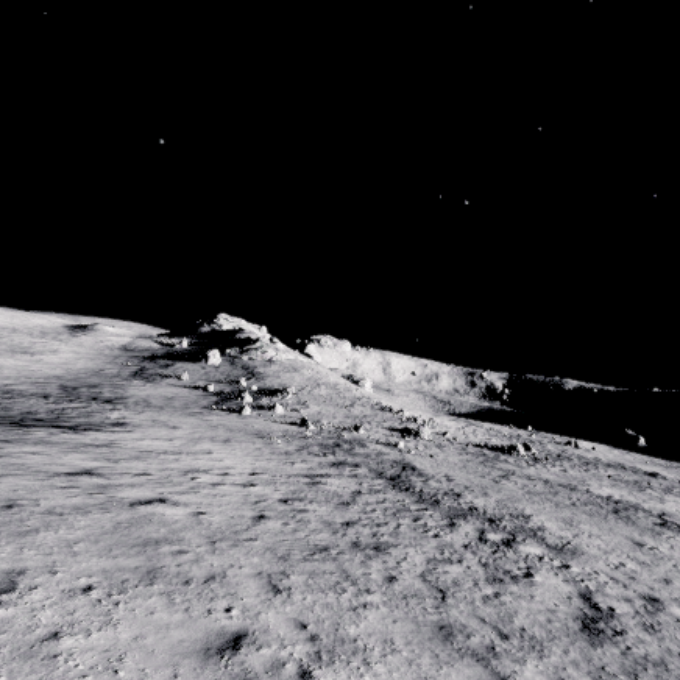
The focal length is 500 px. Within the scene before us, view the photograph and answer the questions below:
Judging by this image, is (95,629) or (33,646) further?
(95,629)

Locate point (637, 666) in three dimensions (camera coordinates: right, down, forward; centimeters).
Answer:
(530, 577, 962)

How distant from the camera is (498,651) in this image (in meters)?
9.02

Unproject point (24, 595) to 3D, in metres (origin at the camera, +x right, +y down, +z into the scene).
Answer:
(-4.22, 3.36, 7.05)

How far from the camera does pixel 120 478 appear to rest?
1578cm

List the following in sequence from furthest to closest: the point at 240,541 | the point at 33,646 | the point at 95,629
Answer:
1. the point at 240,541
2. the point at 95,629
3. the point at 33,646

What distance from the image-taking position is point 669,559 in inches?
794

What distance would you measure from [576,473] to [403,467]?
24662 mm

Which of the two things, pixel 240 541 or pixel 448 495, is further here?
pixel 448 495

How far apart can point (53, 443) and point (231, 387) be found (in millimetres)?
54195

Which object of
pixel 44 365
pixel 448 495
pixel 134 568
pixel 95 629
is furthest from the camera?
pixel 44 365

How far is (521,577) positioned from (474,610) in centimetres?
386

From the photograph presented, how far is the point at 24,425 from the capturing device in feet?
81.4

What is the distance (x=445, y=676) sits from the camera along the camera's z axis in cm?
761

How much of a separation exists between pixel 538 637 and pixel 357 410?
6020cm

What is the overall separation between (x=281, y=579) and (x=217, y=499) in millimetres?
6232

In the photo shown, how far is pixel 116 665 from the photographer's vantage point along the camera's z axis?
19.5 ft

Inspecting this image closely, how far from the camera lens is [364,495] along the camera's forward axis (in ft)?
70.8

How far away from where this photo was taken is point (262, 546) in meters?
11.8

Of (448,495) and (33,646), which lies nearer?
(33,646)

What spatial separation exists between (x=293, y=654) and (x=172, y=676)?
5.86 ft

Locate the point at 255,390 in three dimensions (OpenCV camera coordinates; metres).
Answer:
(-12.45, 7.13, 74.05)

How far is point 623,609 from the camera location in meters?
13.0
